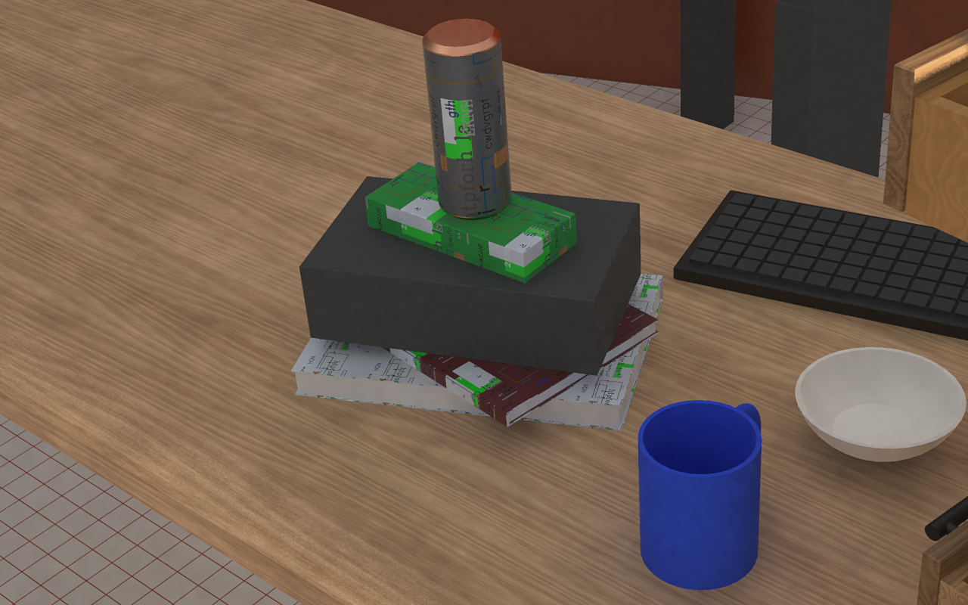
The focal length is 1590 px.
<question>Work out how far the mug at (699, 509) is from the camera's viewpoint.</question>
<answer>The mug at (699, 509) appears at a camera distance of 94.2cm.</answer>
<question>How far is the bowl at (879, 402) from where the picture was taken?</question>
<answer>The camera sees the bowl at (879, 402) at a depth of 111.1cm.</answer>
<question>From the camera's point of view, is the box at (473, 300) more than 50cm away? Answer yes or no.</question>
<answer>Yes</answer>
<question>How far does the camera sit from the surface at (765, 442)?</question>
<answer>The camera is separated from the surface at (765, 442) by 109.1cm.</answer>
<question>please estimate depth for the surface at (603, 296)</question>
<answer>The depth of the surface at (603, 296) is 109.9cm.</answer>
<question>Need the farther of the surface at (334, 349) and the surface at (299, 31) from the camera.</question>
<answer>Out of the surface at (334, 349) and the surface at (299, 31), the one further from the camera is the surface at (299, 31).</answer>
